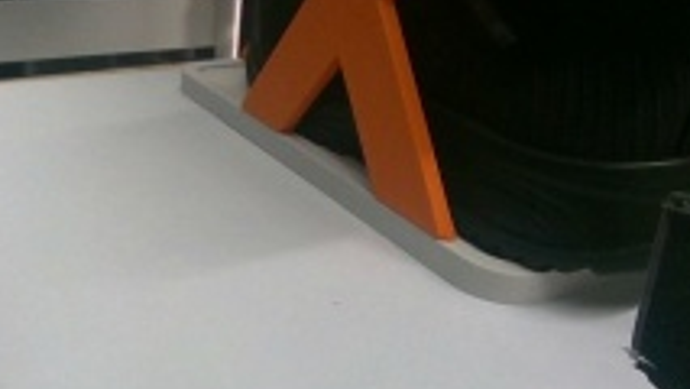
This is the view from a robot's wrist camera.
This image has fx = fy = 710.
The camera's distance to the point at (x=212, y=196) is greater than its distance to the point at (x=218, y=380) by 4 in.
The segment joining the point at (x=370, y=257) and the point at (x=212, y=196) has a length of 3 in.
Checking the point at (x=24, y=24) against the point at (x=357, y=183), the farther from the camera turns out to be the point at (x=24, y=24).
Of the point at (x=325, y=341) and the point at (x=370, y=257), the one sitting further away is the point at (x=370, y=257).
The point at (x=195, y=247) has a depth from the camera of 10 in.
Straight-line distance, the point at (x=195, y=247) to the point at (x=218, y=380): 3 in.
